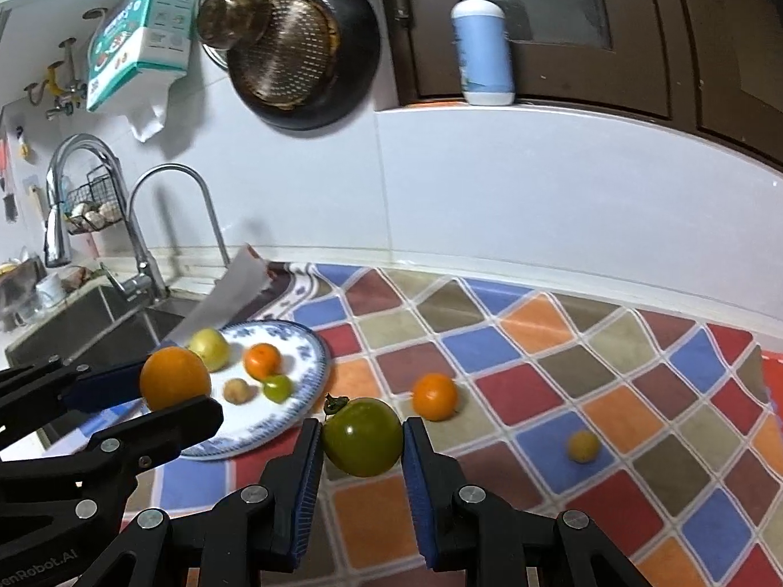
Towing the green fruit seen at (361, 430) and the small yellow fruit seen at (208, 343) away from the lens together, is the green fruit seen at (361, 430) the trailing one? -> yes
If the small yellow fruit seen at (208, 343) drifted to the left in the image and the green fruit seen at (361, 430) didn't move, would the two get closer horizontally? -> no
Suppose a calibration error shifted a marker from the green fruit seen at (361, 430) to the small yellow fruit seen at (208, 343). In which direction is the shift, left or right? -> left
